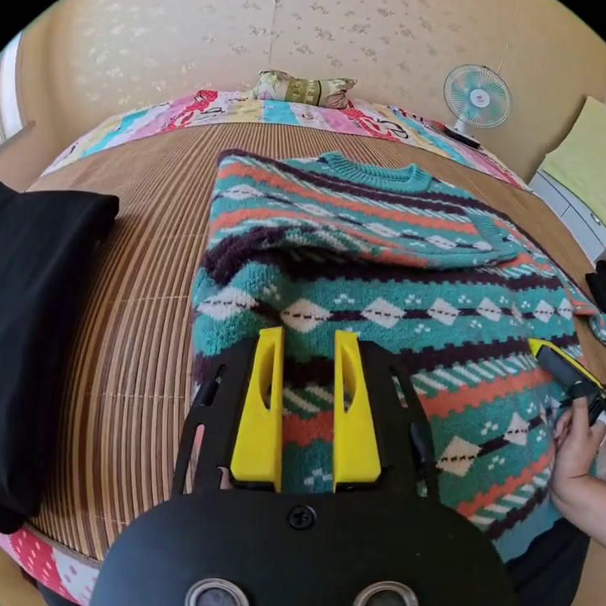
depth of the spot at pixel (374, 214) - 36.9 cm
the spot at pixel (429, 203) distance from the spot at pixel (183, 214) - 46.3 cm
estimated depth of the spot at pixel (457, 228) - 38.4 cm
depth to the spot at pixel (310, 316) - 23.3 cm
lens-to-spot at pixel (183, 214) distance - 33.9 cm
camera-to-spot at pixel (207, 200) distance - 36.6 cm
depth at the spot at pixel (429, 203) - 43.0 cm
